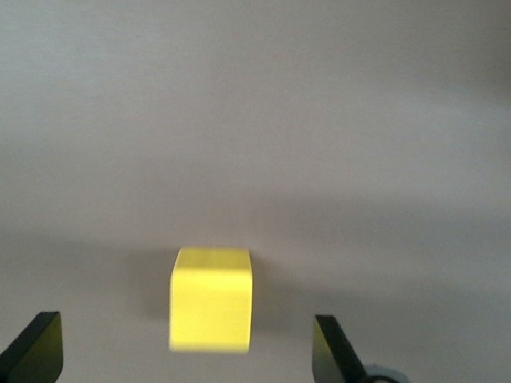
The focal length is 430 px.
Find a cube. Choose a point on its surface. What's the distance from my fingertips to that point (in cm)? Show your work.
Where the fingertips would meet: pixel (191, 325), depth ~ 16.4 cm
Cube: pixel (212, 299), depth ~ 25.5 cm
Forward = object depth - fingertip depth = 25.5 - 16.4 = 9.1 cm
Right of the fingertips ~ 0.7 cm
Down from the fingertips ~ 1.7 cm
Distance = sqrt(forward**2 + right**2 + down**2) = sqrt(9.1**2 + 0.7**2 + 1.7**2) = 9.3 cm
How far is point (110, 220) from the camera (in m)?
0.303
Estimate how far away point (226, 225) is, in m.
0.300
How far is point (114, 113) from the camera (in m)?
0.295
